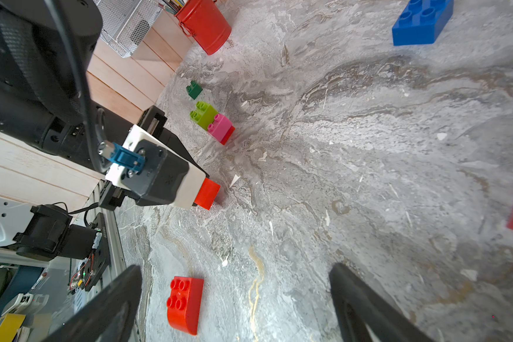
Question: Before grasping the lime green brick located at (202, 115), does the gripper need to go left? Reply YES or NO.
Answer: YES

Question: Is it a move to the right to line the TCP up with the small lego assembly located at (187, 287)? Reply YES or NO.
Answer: NO

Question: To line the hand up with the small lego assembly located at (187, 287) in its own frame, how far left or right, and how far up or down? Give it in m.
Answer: left: 0.057 and down: 0.122

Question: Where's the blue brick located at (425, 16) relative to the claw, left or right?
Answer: right

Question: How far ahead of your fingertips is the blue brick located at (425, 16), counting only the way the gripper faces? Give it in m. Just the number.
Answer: 0.145

